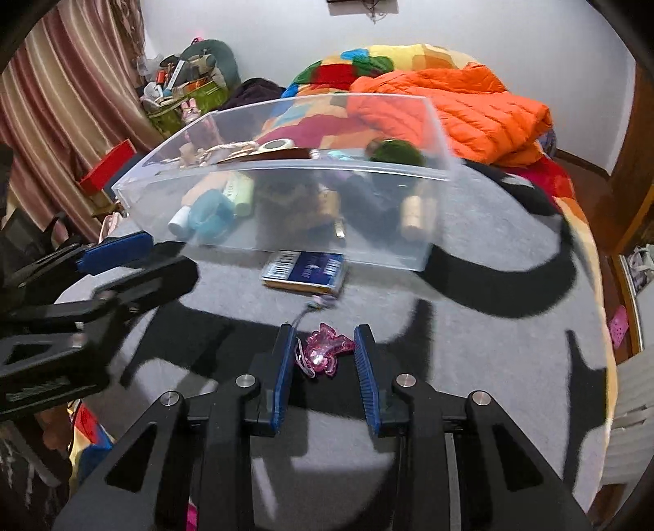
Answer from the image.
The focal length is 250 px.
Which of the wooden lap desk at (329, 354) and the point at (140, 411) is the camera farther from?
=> not visible
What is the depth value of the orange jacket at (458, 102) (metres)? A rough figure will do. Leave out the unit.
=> 0.36
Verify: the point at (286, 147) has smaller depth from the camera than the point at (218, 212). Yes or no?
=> no
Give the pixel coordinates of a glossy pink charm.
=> (325, 353)
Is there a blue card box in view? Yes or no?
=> yes
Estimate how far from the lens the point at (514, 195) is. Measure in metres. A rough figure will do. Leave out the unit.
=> 0.17
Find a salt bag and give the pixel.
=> no salt bag visible
